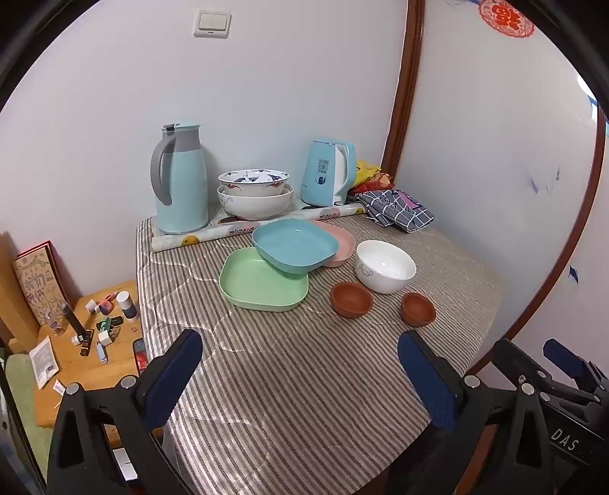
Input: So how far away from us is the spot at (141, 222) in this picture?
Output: 49.4 centimeters
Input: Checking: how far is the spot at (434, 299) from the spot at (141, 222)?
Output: 71.9 centimeters
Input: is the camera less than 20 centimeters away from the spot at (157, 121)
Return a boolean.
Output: false
